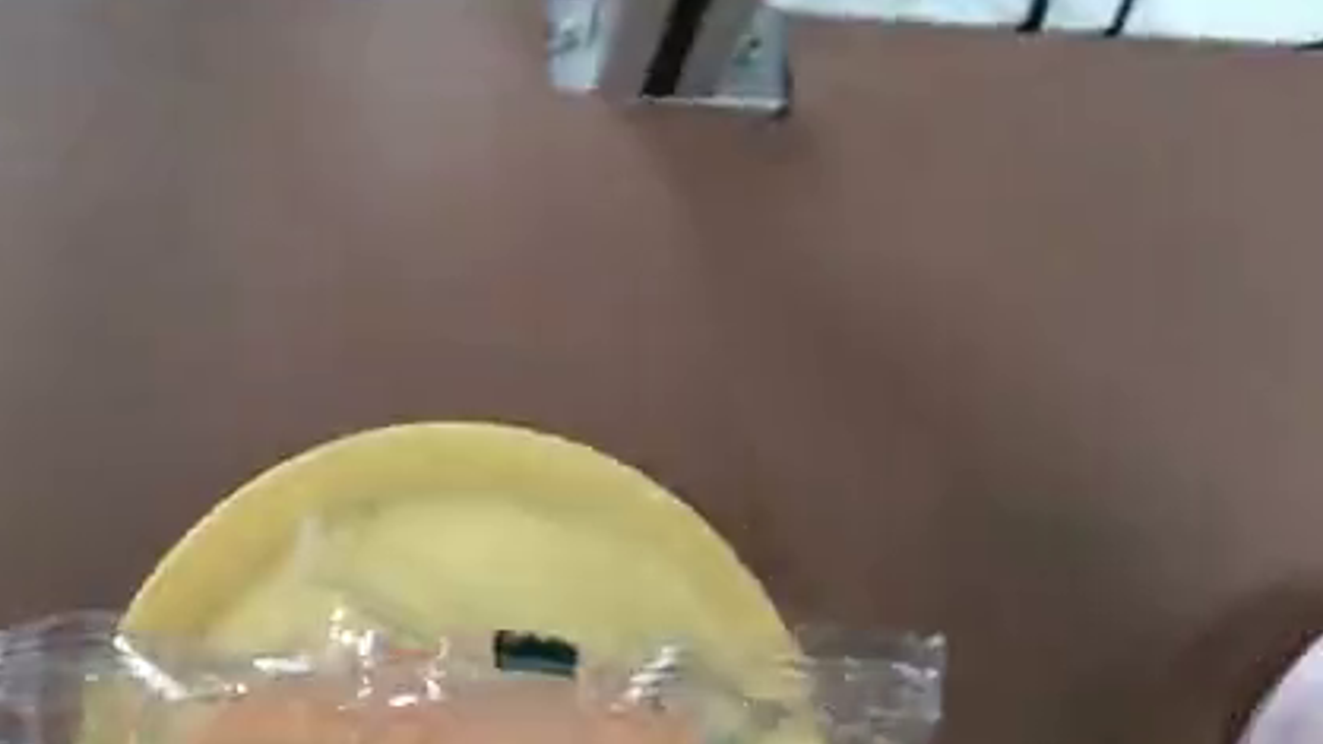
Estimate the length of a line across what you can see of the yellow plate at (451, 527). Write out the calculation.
Physical span ≈ 14.1 cm
Opposite edges: (193, 528), (737, 559)
Span in pixels = √((737 - 193)² + (559 - 528)²) = 545 px
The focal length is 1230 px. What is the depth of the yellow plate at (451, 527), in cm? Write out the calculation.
Distance = focal length × physical span / span in pixels = 1230 × 14.1 / 545 = 31.8 cm
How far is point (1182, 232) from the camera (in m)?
0.388
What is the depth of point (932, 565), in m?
0.349
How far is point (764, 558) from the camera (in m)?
0.346
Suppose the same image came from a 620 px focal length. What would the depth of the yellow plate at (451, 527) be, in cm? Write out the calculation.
Distance = focal length × physical span / span in pixels = 620 × 14.1 / 545 = 16.0 cm
